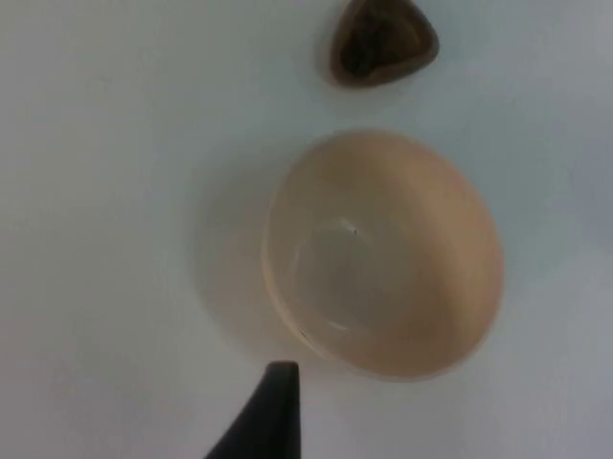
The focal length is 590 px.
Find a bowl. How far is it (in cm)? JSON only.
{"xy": [383, 252], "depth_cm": 39.0}
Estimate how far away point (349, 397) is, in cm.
35.6
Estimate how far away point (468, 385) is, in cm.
38.8
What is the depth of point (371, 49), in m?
0.43
